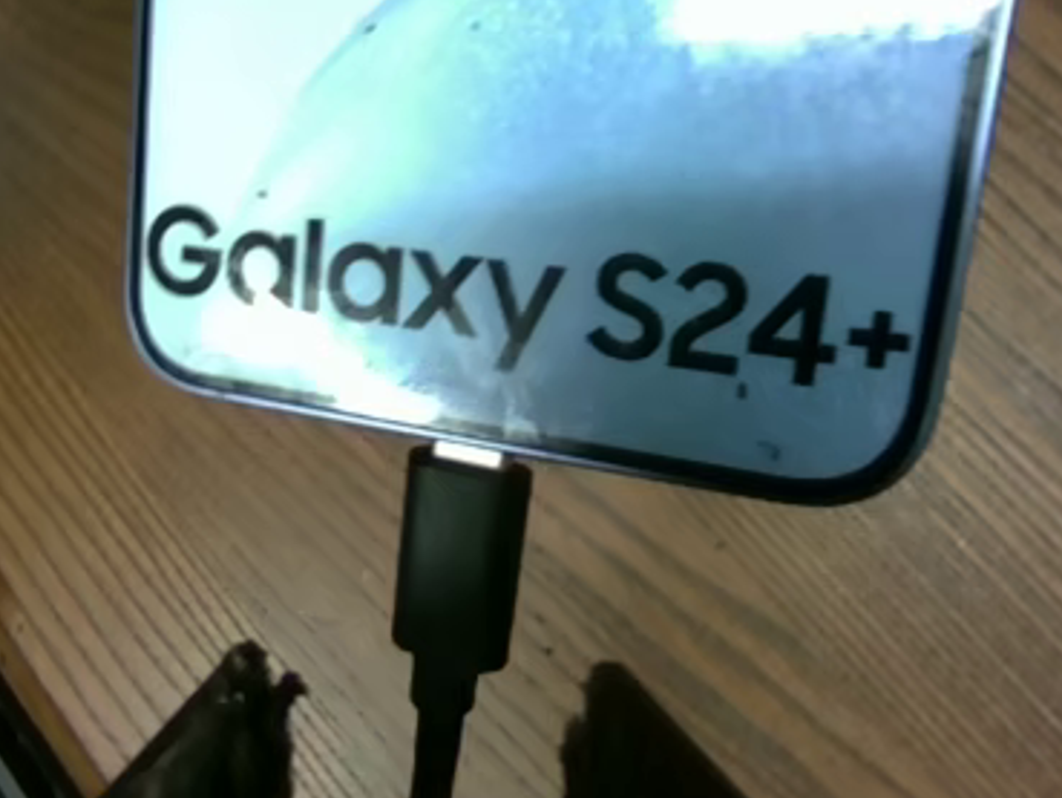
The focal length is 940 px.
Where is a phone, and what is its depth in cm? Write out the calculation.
Position in the image: (565, 99)
Endpoints: (136, 144), (979, 179)
Size in pixels = √((979 - 136)² + (179 - 144)²) = 844 px
Physical size ≈ 7.3 cm
Distance = focal length × physical size / size in pixels = 940 × 7.3 / 844 = 8.1 cm
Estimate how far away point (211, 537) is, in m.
0.30
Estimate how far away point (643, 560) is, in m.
0.26
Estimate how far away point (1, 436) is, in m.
0.32
